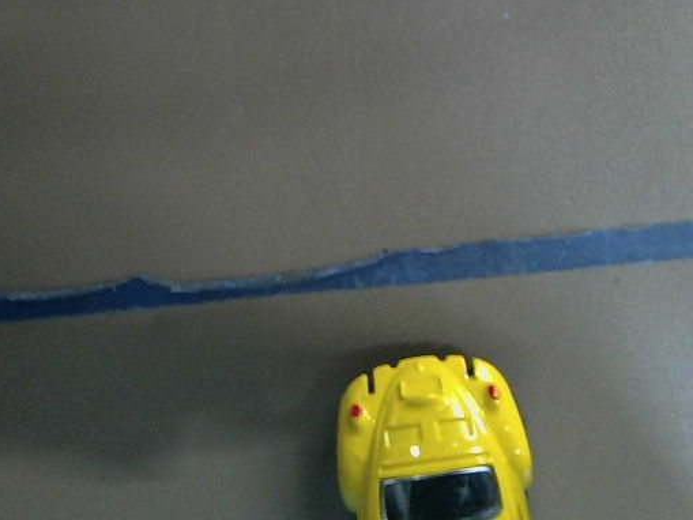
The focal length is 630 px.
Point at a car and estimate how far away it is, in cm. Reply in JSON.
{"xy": [430, 437], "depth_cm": 14.0}
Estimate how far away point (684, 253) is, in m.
0.16
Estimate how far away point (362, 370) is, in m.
0.17
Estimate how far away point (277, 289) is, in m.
0.16
